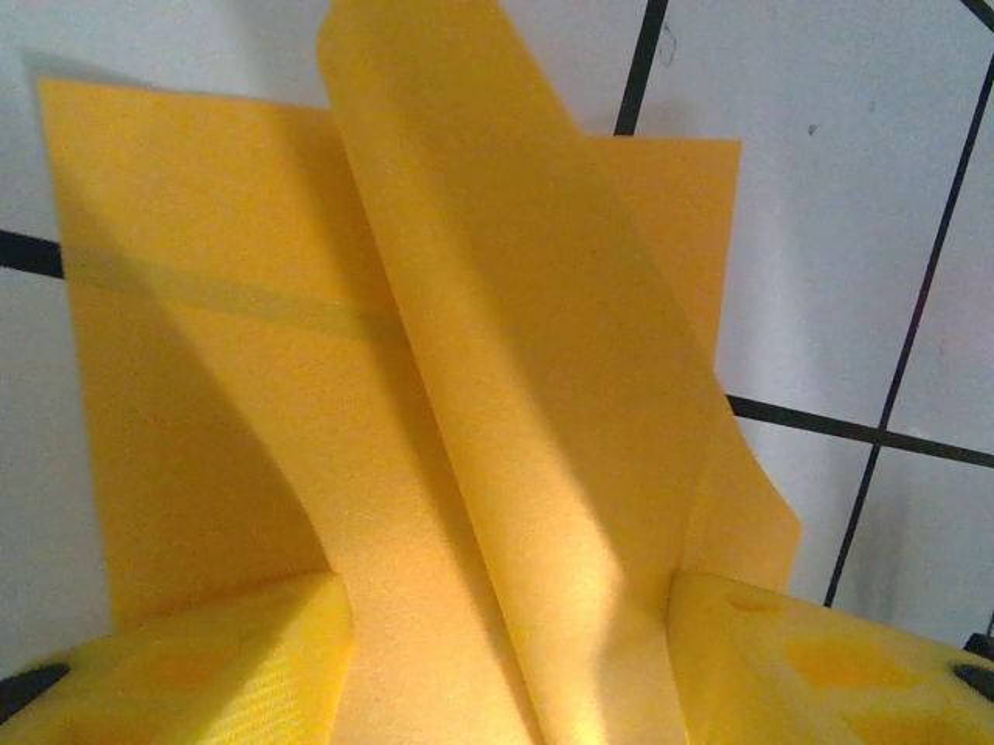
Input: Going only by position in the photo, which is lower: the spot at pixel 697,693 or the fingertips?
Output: the spot at pixel 697,693
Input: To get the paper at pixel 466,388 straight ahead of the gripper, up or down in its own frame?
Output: up
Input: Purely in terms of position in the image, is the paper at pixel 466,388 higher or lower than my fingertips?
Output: higher
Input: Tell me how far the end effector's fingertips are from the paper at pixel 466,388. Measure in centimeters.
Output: roughly 3.3 centimeters
